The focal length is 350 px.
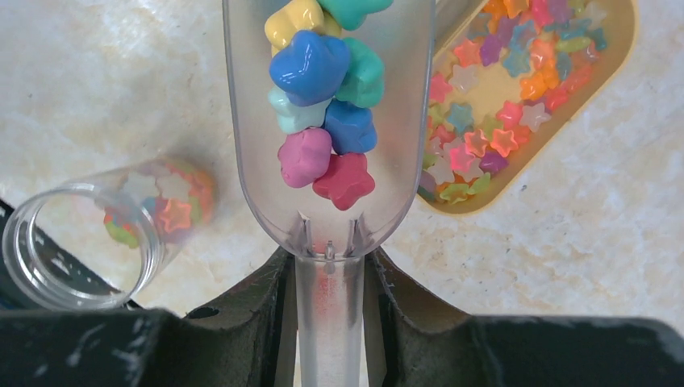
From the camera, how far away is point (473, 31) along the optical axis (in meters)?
0.249

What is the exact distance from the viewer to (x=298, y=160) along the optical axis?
0.113 meters

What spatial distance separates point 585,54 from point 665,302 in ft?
0.843

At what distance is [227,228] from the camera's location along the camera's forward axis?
0.283 metres

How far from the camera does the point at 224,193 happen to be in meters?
0.276

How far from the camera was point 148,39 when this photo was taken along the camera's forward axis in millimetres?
247

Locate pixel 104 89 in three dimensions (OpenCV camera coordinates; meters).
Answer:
(-0.174, -0.078, 0.252)

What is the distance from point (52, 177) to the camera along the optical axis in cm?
26.4

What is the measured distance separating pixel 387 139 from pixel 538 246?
252mm

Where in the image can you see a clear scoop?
[250,169]

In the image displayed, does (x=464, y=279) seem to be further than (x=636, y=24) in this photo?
Yes

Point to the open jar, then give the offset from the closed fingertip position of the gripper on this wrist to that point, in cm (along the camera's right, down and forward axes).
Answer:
[89, 242], offset (-19.9, 1.7, 12.8)

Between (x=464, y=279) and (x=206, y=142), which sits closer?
(x=206, y=142)

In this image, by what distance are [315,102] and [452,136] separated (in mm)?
183

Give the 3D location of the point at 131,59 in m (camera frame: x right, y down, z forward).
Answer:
(-0.152, -0.099, 0.249)

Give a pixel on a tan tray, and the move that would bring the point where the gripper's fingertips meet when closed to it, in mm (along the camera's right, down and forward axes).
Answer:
[494, 103], offset (121, -92, 119)

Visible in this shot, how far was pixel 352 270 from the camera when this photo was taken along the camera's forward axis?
120 millimetres

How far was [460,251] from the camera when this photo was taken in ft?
0.992

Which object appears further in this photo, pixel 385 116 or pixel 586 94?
pixel 586 94

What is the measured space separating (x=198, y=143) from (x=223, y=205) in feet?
0.170
